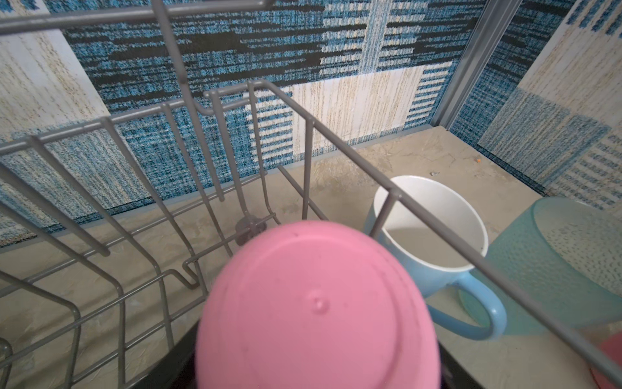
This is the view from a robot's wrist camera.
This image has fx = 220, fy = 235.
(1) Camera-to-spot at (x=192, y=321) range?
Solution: Looking through the camera, the spot at (x=192, y=321) is about 9.1 cm away.
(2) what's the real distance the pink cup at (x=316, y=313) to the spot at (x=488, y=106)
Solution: Measured in 3D, the distance from the pink cup at (x=316, y=313) to the spot at (x=488, y=106) is 53.1 cm.
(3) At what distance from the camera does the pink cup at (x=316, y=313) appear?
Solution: The pink cup at (x=316, y=313) lies at roughly 5.9 cm from the camera.
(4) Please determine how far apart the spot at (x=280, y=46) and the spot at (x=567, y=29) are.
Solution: The segment joining the spot at (x=280, y=46) and the spot at (x=567, y=29) has a length of 40.6 cm.
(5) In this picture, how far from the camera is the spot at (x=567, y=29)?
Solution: The distance from the camera to the spot at (x=567, y=29) comes out to 30.9 cm.
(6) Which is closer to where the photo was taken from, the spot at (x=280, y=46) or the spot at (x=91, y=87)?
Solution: Comparing how far the spot at (x=280, y=46) and the spot at (x=91, y=87) are from the camera, the nearer is the spot at (x=91, y=87).
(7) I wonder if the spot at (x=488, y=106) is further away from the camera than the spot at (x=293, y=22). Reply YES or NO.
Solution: YES
